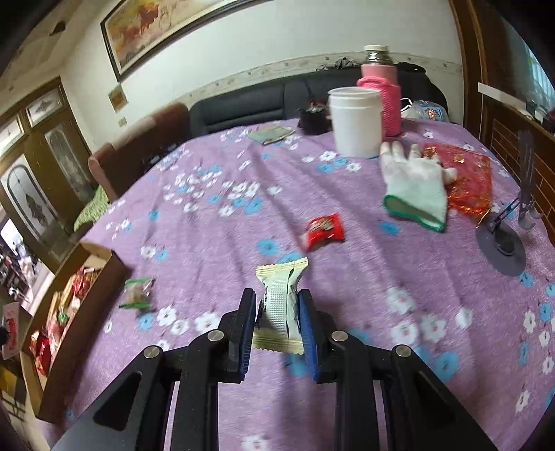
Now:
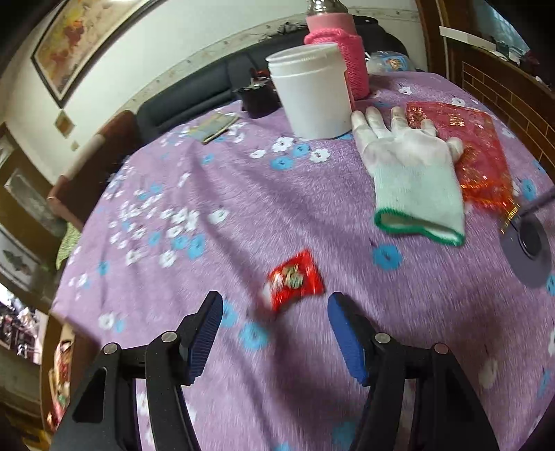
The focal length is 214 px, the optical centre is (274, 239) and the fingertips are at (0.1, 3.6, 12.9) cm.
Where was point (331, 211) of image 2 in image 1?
[355, 198]
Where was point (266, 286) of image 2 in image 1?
[304, 233]
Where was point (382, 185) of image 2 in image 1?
[391, 186]
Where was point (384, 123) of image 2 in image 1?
[404, 154]
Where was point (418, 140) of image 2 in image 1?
[423, 165]
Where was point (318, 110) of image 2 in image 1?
[358, 137]
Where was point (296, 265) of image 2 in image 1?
[329, 219]
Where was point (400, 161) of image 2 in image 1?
[407, 175]
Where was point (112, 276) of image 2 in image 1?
[162, 222]
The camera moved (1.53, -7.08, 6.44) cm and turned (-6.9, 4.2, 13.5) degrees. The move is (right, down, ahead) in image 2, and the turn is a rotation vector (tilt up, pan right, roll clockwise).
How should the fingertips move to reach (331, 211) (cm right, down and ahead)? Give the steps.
Match in image 1: (355, 198)
Lens distortion: too large to triangulate
Depth ~ 16.1 cm
Right of the camera = (x - centre x) * depth / focal length = (331 - 274) * 16.1 / 214 = 4.3 cm
Down from the camera = (y - centre y) * depth / focal length = (211 - 239) * 16.1 / 214 = -2.1 cm
From the fingertips = (right, down, depth) - fingertips = (4.3, -2.1, 16.1) - (0.1, 3.6, 12.9) = (4.2, -5.7, 3.2) cm
Between the fingers? no
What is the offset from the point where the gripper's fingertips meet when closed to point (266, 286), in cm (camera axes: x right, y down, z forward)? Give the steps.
Match in image 1: (304, 233)
Lens distortion: small
With the camera's turn undone = (304, 233) rotated by (6.9, -4.2, -13.5) degrees = (283, 202)
Disparity in y = 202 - 286 = -84 px
Pixels from centre = 202 - 239 = -37 px
Depth = (focal length * move down - pixels from centre * move ahead) / disparity = (214 * (-7.08) - (-37) * 6.44) / (-84) = (-1515.12 - (-238.28)) / (-84) = -1276.84 / (-84) = 15.2 cm
Right of the camera = (x - centre x) * depth / focal length = (266 - 274) * 15.2 / 214 = -0.6 cm
Down from the camera = (y - centre y) * depth / focal length = (286 - 239) * 15.2 / 214 = 3.3 cm
From the fingertips = (right, down, depth) - fingertips = (-0.6, 3.3, 15.2) - (0.1, 3.6, 12.9) = (-0.7, -0.3, 2.3) cm
Between the fingers? no
